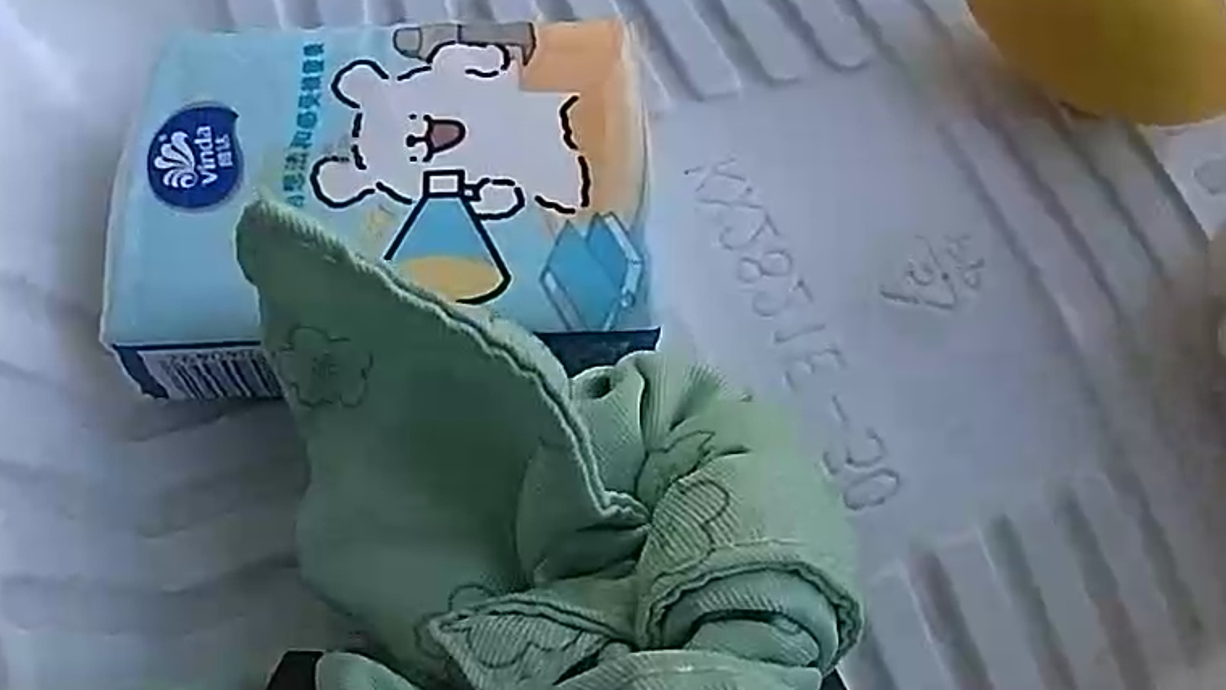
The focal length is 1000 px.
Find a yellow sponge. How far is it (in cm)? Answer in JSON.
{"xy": [1102, 12], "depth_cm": 14.5}
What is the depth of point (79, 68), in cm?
14.9
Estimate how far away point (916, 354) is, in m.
0.150
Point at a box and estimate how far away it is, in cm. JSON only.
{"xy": [482, 157], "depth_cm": 12.8}
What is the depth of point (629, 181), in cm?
12.7
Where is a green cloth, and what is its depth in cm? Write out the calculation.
Location: (600, 580)
Endpoints: (368, 638), (860, 614)
Size in pixels = sqrt((860 - 368)^2 + (638 - 614)^2) = 493 px
Real size: about 5.4 cm
Depth = focal length * real size / size in pixels = 1000 * 5.4 / 493 = 11.0 cm
